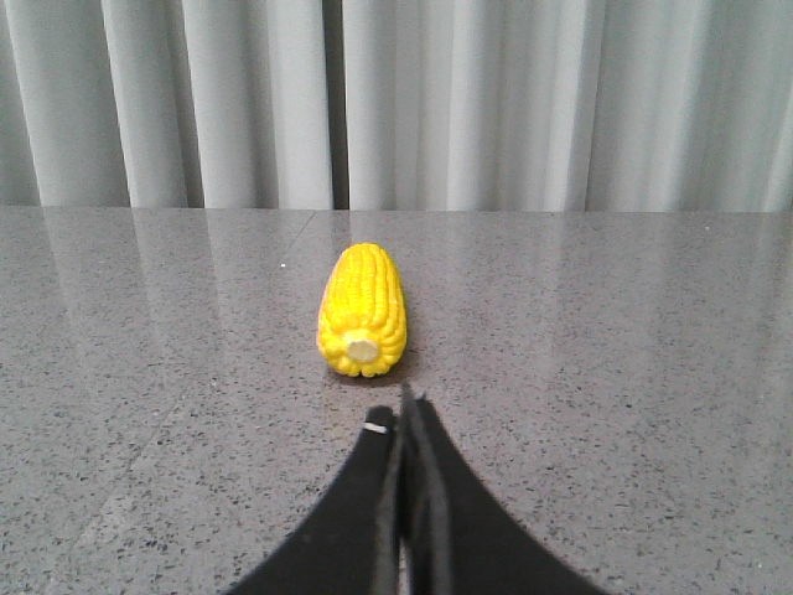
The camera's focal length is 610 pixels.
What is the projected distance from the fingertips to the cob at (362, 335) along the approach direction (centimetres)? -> 19.7 cm
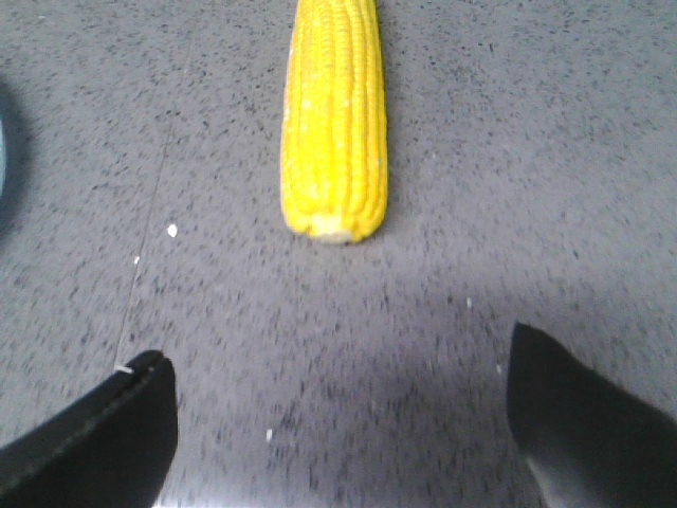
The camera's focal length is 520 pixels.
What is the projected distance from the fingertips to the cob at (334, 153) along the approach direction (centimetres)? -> 13.3 cm
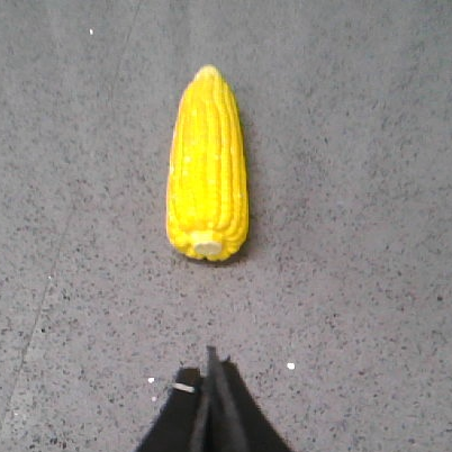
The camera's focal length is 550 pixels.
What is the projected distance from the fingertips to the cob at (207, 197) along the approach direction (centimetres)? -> 22.1 cm
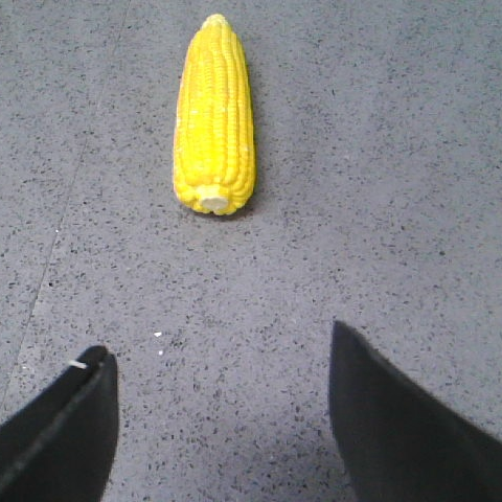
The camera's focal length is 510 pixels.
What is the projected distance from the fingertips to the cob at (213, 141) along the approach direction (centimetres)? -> 20.9 cm
